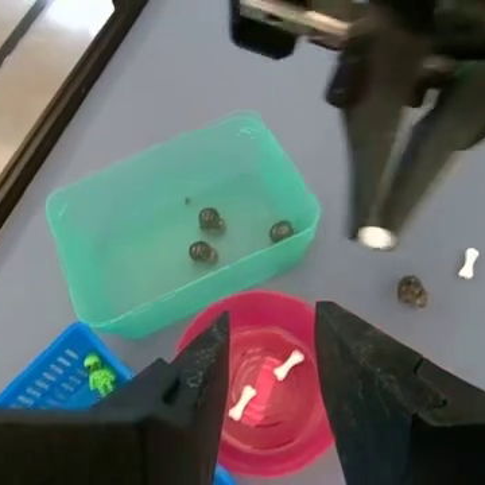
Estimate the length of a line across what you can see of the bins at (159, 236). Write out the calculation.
Physical size ≈ 18.8 cm
Opposite edges: (64, 278), (301, 174)
Size in pixels = √((301 − 64)² + (278 − 174)²) = 259 px
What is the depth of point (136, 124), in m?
0.46
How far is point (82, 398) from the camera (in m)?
0.33
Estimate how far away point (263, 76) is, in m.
0.47
